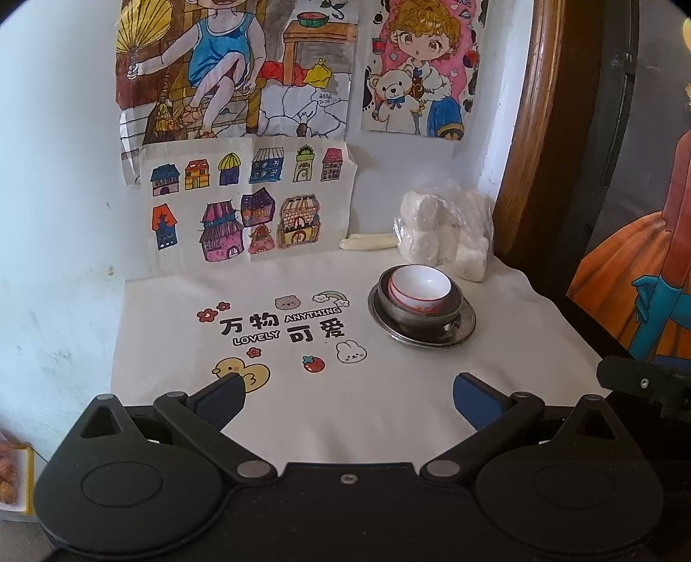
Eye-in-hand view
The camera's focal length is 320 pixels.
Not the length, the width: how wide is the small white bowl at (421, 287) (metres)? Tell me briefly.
I'd say 0.084 meters.

